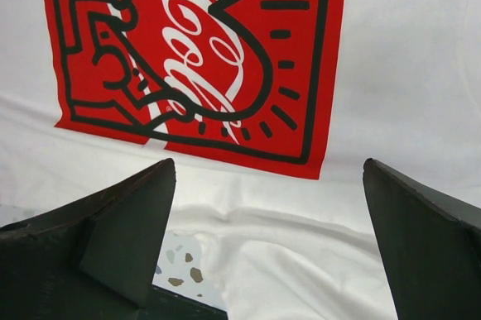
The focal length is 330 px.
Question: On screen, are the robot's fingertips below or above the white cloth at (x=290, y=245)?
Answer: above

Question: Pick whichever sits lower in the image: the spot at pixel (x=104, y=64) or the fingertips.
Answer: the fingertips

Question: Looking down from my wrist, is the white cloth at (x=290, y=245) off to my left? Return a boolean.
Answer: false

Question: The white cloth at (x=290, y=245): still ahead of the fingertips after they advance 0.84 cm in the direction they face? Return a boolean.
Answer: true

